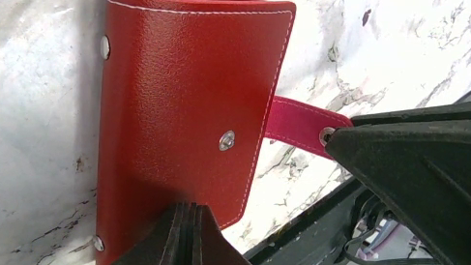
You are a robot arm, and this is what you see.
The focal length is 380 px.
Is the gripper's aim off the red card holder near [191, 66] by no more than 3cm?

Nope

